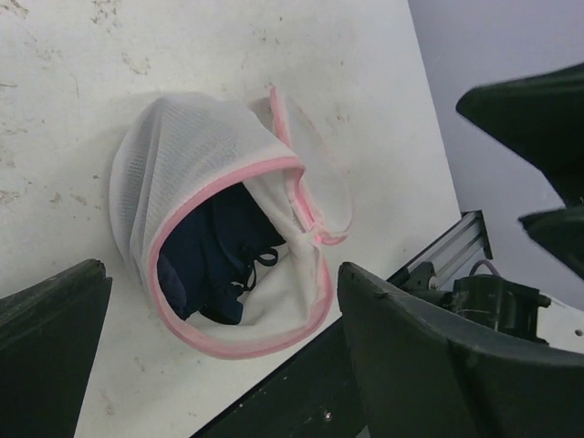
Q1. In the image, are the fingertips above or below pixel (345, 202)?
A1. Below.

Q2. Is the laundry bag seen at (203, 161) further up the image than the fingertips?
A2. Yes.

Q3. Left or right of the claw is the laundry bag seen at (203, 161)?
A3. Left.

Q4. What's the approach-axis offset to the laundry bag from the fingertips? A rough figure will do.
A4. Approximately 70 millimeters.

